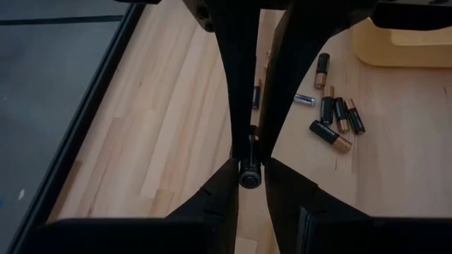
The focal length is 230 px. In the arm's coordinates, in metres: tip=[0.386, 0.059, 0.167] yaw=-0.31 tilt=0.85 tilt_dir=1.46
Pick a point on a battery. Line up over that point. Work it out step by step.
Battery: pixel (248, 173)
Going straight down, the gripper lands at: (248, 168)
Offset right in the image ≈ 0.000 m
Offset up in the image ≈ -0.004 m
Image right, in the arm's axes = (cos(yaw), sin(yaw)) = (cos(-0.31), sin(-0.31)) = (0.952, -0.305)
Image up, in the arm's axes = (-sin(yaw), cos(yaw)) = (0.305, 0.952)
Move = offset right · image right + offset up · image up = 0.000 · (0.952, -0.305) + (-0.004) · (0.305, 0.952) = (-0.001, -0.004) m
Goal = tip + move = (0.386, 0.059) + (-0.001, -0.004) = (0.385, 0.055) m
Distance to move = √((-0.001)² + (-0.004)²) = 0.004 m
Lined up to begin with (within 0.02 m)? 0.004 < 0.02, so yes
